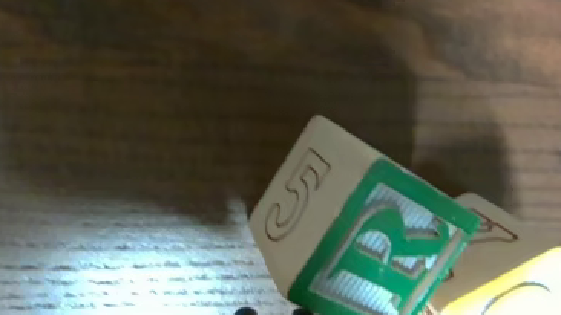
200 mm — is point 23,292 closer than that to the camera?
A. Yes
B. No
A
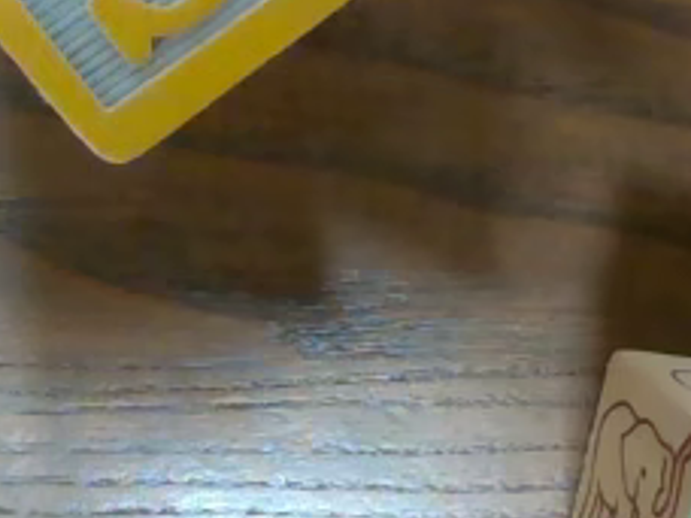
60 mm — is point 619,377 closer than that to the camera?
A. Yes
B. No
B
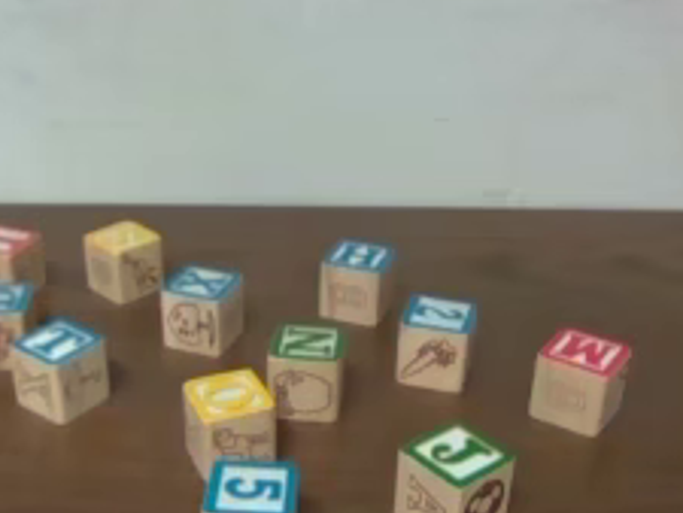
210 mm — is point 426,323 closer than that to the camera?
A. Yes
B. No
B
